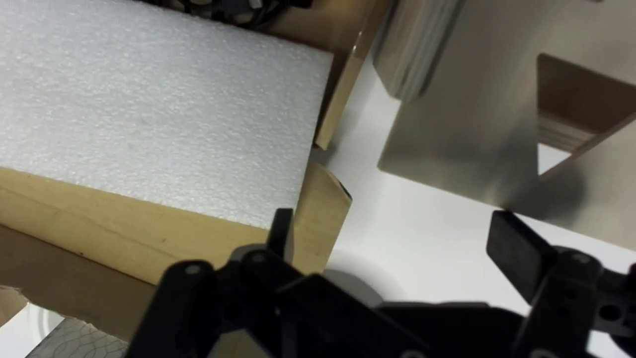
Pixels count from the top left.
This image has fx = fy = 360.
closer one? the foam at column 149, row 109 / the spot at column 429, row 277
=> The foam at column 149, row 109.
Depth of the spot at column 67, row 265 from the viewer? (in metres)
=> 0.22 metres.
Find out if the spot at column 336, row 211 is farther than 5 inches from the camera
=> Yes.
